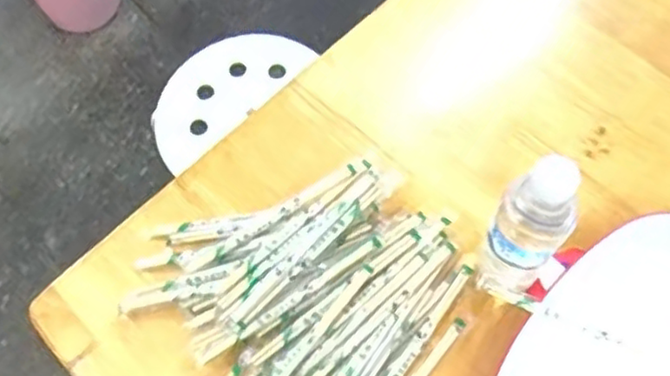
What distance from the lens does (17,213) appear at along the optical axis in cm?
168.7

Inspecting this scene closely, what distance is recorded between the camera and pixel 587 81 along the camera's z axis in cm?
78.6

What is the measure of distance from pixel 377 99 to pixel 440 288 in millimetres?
228

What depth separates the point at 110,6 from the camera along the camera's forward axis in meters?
1.81

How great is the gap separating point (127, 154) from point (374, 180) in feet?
3.56

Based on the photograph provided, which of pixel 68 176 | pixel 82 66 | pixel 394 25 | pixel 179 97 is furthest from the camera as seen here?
pixel 82 66

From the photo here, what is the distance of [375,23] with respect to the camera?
2.691 ft

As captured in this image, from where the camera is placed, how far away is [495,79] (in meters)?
0.79

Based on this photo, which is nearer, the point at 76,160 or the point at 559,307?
the point at 559,307

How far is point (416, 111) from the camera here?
765 mm

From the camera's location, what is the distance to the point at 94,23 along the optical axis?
181.2 centimetres

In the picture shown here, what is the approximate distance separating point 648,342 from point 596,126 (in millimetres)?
246

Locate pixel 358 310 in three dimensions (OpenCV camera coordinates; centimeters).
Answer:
(2.3, 11.7, 66.4)

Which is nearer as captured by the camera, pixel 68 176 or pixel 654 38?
pixel 654 38

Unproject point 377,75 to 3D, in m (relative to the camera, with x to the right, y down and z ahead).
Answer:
(0.049, -0.128, 0.792)

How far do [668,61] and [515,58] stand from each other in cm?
17.8

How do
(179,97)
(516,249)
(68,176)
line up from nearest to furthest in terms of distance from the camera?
(516,249)
(179,97)
(68,176)

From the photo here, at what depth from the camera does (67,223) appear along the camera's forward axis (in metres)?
1.57

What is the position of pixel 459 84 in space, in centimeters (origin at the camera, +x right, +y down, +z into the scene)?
(14.0, -11.6, 78.0)

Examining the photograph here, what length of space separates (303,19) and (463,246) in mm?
1322

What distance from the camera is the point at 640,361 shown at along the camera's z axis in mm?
620

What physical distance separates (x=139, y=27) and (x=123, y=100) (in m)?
0.22

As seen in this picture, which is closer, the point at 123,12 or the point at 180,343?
the point at 180,343
